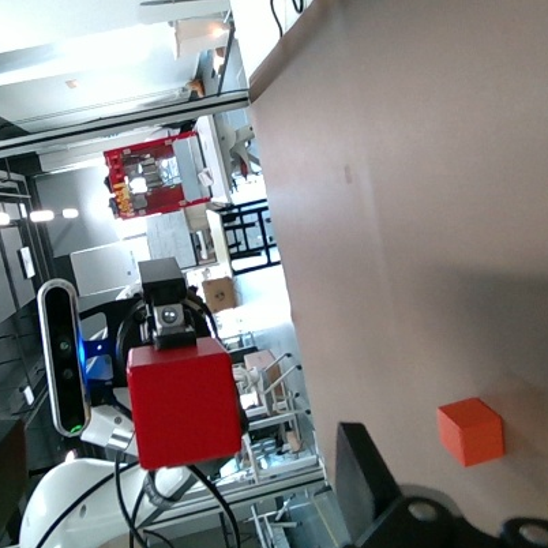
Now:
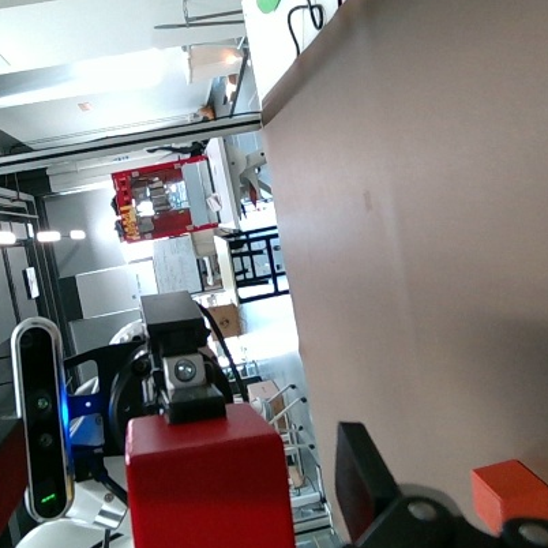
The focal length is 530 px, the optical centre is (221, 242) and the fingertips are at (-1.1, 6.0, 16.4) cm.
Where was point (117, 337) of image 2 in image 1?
[122, 294]
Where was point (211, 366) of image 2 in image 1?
[190, 312]
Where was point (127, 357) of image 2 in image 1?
[129, 310]
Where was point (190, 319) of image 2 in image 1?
[174, 279]
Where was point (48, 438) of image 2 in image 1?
[69, 372]
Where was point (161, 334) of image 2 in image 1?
[153, 290]
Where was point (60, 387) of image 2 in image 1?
[77, 333]
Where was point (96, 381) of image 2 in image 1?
[105, 329]
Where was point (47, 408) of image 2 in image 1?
[67, 349]
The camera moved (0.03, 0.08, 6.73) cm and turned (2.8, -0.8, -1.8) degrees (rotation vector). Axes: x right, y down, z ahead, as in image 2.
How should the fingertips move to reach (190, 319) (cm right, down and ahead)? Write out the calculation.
Match in image 1: (174, 279)
Lens distortion: small
With the camera's turn undone = (174, 279) rotated by (-2.8, 0.8, 1.8) degrees = (180, 304)
Parallax in y = 304 − 319 = -15 px
Pixels from centre = 304 − 242 = 62 px
Depth = (focal length × move down − pixels from centre × move ahead) ÷ parallax = (530 × 0.08 − 62 × 6.73) ÷ (-15) = (42.4 − 417.26) ÷ (-15) = -374.86 ÷ (-15) = 25.0 cm
Right of the camera = (x − centre x) × depth ÷ focal length = (190 − 221) × 25.0 ÷ 530 = -1.5 cm
Down from the camera = (y − centre y) × depth ÷ focal length = (319 − 242) × 25.0 ÷ 530 = 3.6 cm
Offset = (right, down, depth) − fingertips = (-1.5, 3.6, 25.0) − (-1.1, 6.0, 16.4) = (-0.4, -2.4, 8.6) cm
If I closed now, would that point be between the fingertips? no
